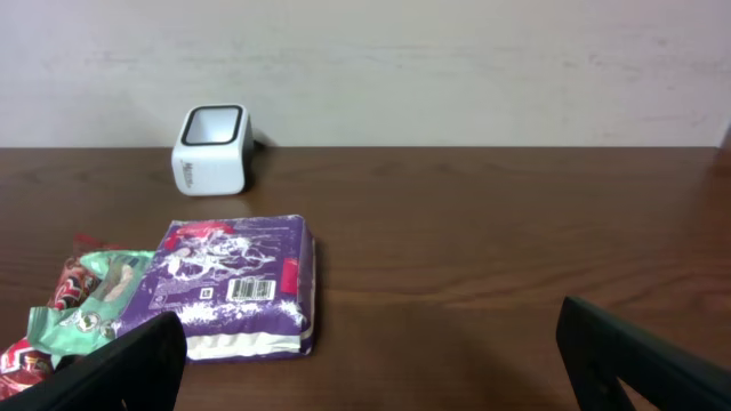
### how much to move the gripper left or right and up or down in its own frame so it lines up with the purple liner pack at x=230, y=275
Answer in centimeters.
left: 9.5 centimeters, down: 8.5 centimeters

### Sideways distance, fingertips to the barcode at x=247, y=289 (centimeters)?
left: 8.0 centimeters

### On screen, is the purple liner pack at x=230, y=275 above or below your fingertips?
above

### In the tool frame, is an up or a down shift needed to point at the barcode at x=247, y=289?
down

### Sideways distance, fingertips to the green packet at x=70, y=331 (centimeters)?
left: 19.8 centimeters

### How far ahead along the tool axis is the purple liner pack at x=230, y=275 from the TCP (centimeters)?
14.7 centimeters

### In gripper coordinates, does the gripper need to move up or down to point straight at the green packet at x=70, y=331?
down

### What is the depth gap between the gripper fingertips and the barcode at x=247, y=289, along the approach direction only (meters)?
0.135 meters

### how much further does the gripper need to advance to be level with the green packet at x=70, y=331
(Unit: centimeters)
11.6 centimeters

